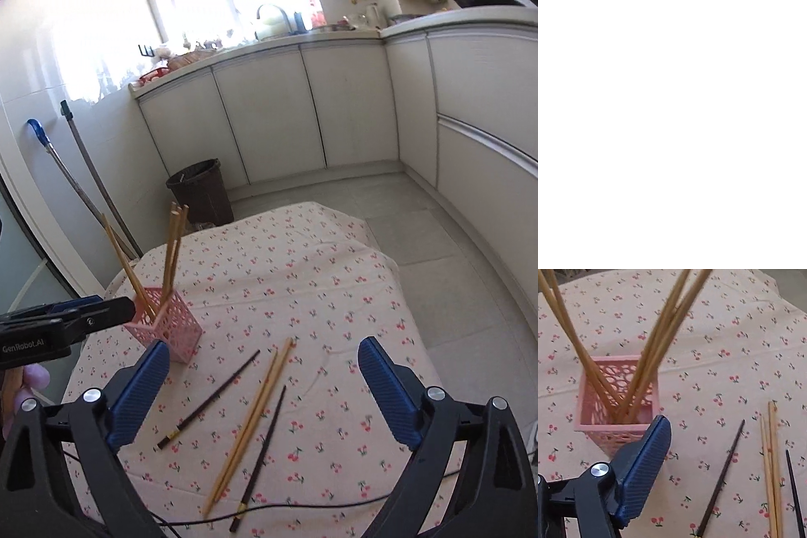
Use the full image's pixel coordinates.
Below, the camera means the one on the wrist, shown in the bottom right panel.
Depth-wise, the cherry-print cloth at 749,349 exceeds the pink holder at 613,410 by 10.1 cm.
Seen from the camera, of the spot at pixel 761,360 and the spot at pixel 754,532 the further one is the spot at pixel 761,360.
The estimated distance from the spot at pixel 754,532 to the cherry-print cloth at 749,349 is 26.5 cm.
